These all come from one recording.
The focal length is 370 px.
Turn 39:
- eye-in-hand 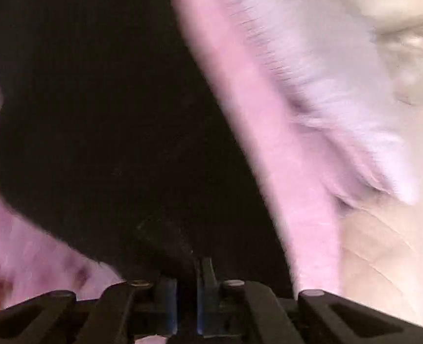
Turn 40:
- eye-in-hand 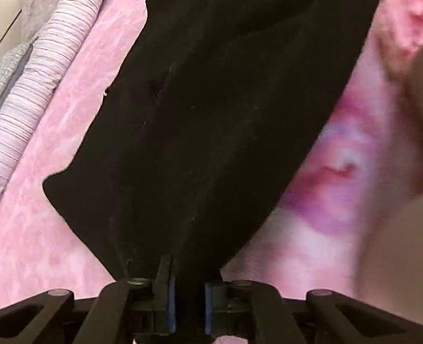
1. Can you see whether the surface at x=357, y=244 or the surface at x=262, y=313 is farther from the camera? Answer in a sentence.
Of the surface at x=357, y=244 and the surface at x=262, y=313, the more distant from the viewpoint is the surface at x=357, y=244.
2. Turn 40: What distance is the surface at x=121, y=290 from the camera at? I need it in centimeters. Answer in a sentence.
From where the picture was taken, the surface at x=121, y=290 is about 9.8 cm away.
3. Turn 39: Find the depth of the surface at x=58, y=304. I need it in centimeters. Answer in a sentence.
Looking through the camera, the surface at x=58, y=304 is about 8.3 cm away.
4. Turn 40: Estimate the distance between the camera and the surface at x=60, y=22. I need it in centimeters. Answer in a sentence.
The depth of the surface at x=60, y=22 is 86.4 cm.
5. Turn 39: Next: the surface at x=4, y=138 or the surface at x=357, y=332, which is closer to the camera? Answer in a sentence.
Looking at the surface at x=4, y=138 and the surface at x=357, y=332, the camera sits closer to the surface at x=357, y=332.
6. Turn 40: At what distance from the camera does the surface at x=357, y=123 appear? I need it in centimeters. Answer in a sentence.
The surface at x=357, y=123 has a depth from the camera of 20.0 cm.
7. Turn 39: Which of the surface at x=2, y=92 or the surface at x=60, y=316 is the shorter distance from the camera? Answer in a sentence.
Checking the surface at x=2, y=92 against the surface at x=60, y=316, the one with less depth is the surface at x=60, y=316.
